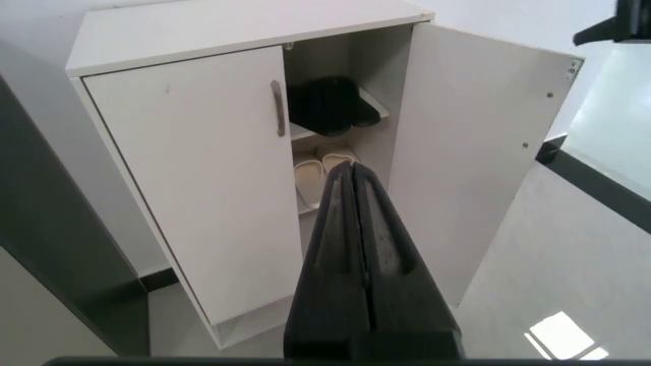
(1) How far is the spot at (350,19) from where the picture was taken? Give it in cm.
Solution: Roughly 48.1 centimeters.
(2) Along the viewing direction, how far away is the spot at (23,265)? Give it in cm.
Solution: The depth is 49.2 centimeters.
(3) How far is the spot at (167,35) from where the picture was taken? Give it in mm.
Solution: Looks like 439 millimeters.
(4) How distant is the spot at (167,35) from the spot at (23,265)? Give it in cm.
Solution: About 39.4 centimeters.
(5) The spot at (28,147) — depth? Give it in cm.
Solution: Roughly 58.6 centimeters.
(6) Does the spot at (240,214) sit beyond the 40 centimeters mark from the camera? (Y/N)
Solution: Y
